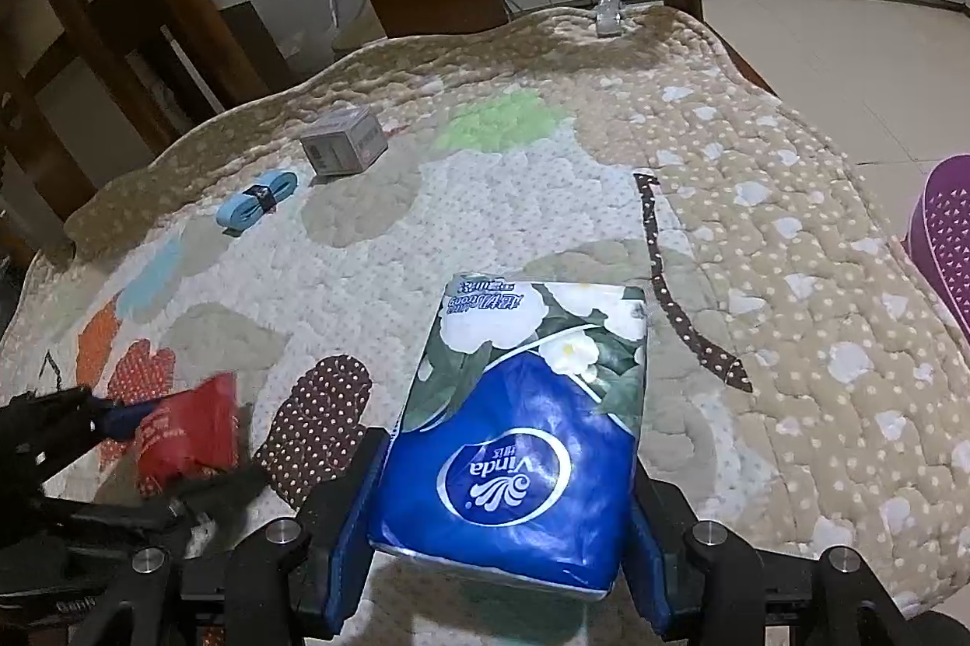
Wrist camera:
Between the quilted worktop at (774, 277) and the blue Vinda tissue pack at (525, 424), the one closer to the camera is the blue Vinda tissue pack.
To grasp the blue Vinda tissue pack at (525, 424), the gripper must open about 50 millimeters.
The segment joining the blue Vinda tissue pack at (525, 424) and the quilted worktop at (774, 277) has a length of 130 millimeters.
